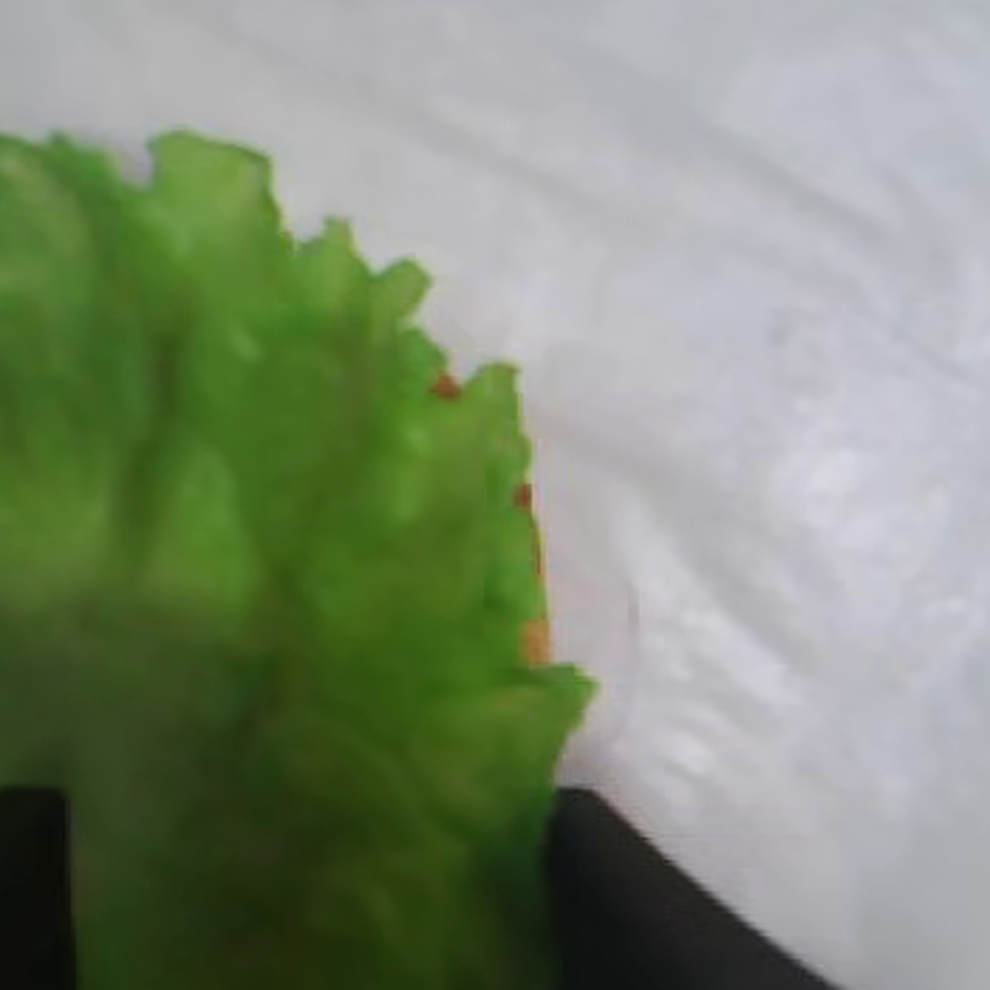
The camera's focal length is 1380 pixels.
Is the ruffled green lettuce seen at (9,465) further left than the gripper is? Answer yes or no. Yes.
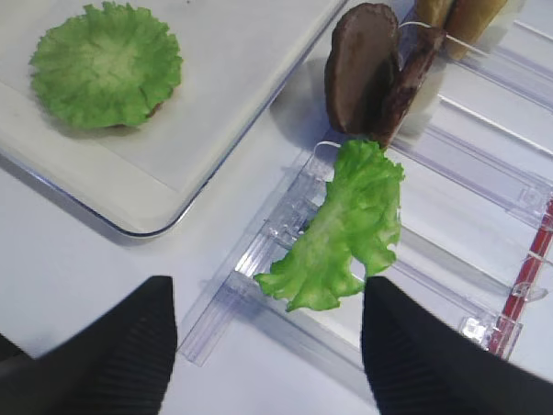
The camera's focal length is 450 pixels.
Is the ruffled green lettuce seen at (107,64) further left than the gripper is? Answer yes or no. Yes.
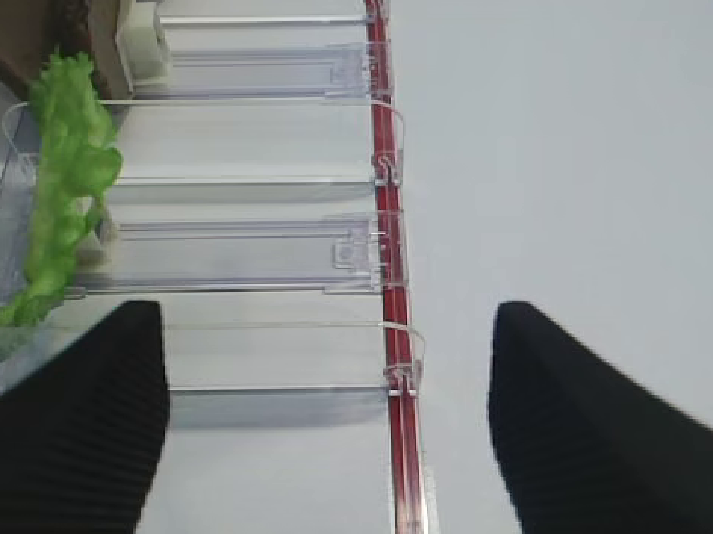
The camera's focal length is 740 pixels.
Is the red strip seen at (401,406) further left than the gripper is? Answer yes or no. No.
